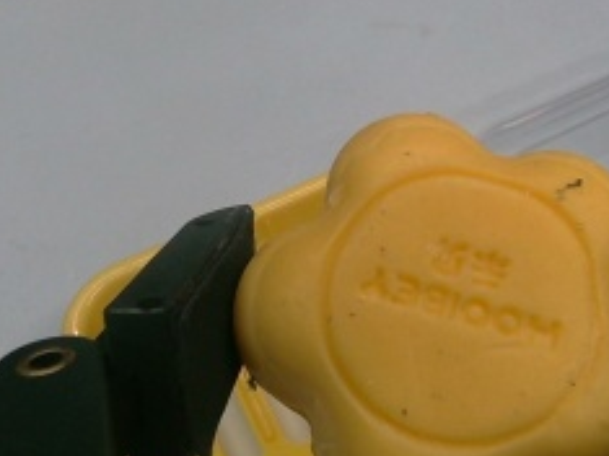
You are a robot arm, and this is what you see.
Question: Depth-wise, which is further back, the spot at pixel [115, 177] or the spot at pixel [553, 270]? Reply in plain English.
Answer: For the spot at pixel [115, 177] versus the spot at pixel [553, 270], the deeper object is the spot at pixel [115, 177].

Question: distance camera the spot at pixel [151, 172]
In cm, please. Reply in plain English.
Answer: In this image, the depth of the spot at pixel [151, 172] is roughly 23.5 centimeters.

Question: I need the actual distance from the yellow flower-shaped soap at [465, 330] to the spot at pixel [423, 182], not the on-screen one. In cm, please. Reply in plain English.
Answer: Between the yellow flower-shaped soap at [465, 330] and the spot at pixel [423, 182], the distance is 1.9 centimeters.

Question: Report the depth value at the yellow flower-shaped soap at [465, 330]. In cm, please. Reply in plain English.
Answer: The scene depth at the yellow flower-shaped soap at [465, 330] is 6.8 centimeters.

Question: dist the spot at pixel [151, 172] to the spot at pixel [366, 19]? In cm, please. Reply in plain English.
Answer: The vector from the spot at pixel [151, 172] to the spot at pixel [366, 19] has a length of 13.0 centimeters.

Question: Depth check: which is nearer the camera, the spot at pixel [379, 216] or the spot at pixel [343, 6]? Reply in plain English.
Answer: Looking at the spot at pixel [379, 216] and the spot at pixel [343, 6], the camera sits closer to the spot at pixel [379, 216].

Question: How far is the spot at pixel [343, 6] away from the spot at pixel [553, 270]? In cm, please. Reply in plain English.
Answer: The distance of the spot at pixel [343, 6] from the spot at pixel [553, 270] is about 24.5 centimeters.

